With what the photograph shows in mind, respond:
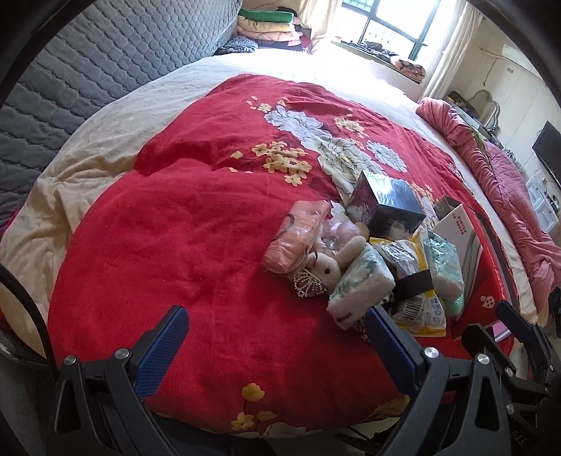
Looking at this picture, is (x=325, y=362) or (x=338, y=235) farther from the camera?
(x=338, y=235)

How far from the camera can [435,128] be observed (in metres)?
0.839

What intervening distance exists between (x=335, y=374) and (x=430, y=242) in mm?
183

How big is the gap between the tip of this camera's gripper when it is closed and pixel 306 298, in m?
0.074

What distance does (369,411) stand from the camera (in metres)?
0.162

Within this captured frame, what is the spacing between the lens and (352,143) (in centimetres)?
39.7

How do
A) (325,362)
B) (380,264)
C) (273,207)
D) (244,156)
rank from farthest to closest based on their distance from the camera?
(244,156)
(273,207)
(325,362)
(380,264)

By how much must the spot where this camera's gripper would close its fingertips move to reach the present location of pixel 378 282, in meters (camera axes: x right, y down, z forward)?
(0.070, -0.009, 0.007)

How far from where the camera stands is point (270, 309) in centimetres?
18.6

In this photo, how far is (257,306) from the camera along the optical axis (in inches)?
7.30

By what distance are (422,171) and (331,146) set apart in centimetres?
26.7

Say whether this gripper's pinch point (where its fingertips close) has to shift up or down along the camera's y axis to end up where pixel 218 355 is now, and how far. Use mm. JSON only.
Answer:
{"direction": "down", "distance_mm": 52}

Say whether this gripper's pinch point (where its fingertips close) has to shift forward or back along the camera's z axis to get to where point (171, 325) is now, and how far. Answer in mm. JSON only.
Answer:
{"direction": "back", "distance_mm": 40}

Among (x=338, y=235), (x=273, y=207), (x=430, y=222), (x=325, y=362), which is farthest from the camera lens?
(x=430, y=222)

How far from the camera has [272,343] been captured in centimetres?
16.7

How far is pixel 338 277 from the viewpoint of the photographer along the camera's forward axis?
0.197m

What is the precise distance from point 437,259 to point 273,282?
0.180m

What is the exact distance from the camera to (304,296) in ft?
0.626

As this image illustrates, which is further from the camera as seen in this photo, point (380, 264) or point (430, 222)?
point (430, 222)

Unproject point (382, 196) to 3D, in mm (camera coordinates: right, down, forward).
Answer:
(120, -56, 223)

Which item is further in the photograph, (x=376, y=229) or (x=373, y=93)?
(x=373, y=93)

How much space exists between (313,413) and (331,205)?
25.1cm

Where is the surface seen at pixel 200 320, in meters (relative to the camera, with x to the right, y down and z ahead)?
(-0.066, 0.064, 0.168)

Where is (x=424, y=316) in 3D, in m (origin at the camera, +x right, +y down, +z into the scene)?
(0.131, 0.063, 0.154)

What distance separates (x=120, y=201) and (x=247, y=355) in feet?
0.673

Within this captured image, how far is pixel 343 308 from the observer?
0.148 metres

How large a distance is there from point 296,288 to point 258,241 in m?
0.065
